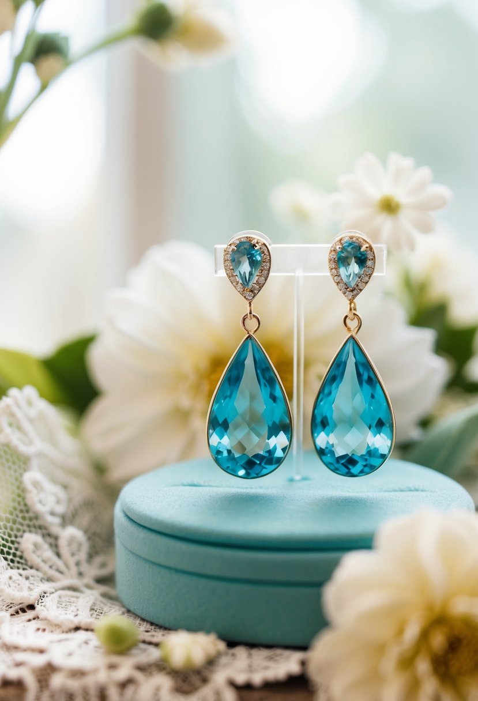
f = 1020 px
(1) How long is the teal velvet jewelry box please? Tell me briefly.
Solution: Approximately 0.064 metres.
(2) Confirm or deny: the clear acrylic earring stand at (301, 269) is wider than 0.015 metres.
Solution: Yep
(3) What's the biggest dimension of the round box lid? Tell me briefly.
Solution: Maybe 0.066 metres.
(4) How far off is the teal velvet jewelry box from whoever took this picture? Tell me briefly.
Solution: Somewhere near 0.177 metres.
